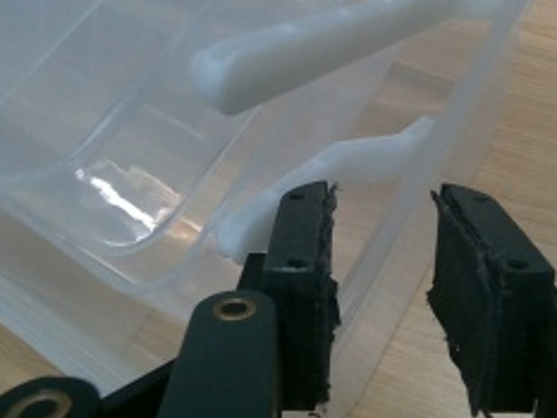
Prompt: Let me know the depth of the surface at (534, 149). [m] Round it. Number only.
Response: 0.22

Prompt: Give me the range from the camera to the box at (75, 87). [m] Round it. Number only.
Response: 0.28

Prompt: Between the surface at (548, 254) and the surface at (130, 209), which is at greater depth?
Response: surface at (130, 209)

Prompt: Would you say the surface at (292, 125) sits under 0.2 metres away from the camera?
Response: No.

Prompt: The surface at (99, 161): how much farther than the surface at (519, 380)? [m] Round it. Number only.
Response: 0.19

Prompt: how far between the surface at (548, 254) and the box at (75, 87)
[m] Round it. Number only.
Response: 0.25

Prompt: What is the depth value of the surface at (182, 137)? [m] Round it. Number only.
Response: 0.26

